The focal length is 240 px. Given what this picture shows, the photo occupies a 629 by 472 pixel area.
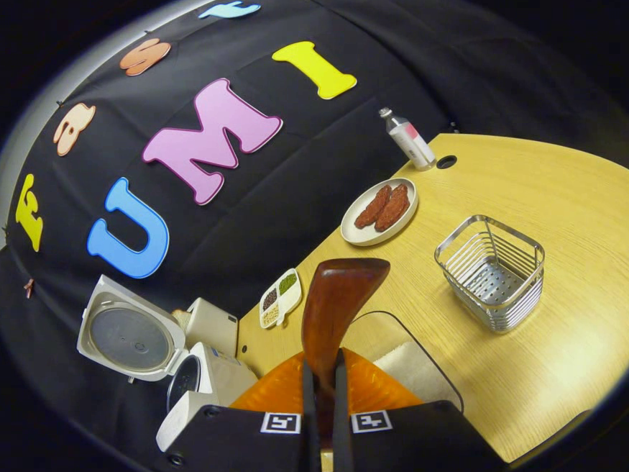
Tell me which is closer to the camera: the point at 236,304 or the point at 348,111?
the point at 348,111

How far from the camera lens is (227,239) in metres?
0.681

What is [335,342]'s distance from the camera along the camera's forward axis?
0.097 metres

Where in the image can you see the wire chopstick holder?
(494, 273)

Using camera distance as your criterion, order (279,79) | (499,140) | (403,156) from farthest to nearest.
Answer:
(403,156) > (279,79) > (499,140)

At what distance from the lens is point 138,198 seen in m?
0.564

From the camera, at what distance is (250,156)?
61.4 cm

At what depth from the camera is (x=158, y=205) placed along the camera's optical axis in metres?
0.592

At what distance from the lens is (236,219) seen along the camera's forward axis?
26.36 inches

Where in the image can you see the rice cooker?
[199, 378]

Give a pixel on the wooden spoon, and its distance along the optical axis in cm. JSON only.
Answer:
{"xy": [339, 301], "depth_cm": 9.1}

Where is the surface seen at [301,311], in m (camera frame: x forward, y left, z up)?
(0.472, 0.029, -0.185)

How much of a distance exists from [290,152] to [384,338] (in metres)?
0.589

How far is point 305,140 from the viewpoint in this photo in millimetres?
628

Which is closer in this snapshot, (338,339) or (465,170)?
(338,339)

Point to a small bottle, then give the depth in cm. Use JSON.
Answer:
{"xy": [407, 139], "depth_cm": 43.8}

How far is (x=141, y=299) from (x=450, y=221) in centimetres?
59.2

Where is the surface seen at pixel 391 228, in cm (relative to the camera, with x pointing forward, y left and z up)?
(41.3, -14.3, 1.7)

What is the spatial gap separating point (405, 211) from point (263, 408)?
0.436 meters

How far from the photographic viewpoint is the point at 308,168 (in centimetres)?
66.0

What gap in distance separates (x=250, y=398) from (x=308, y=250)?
67.7 centimetres
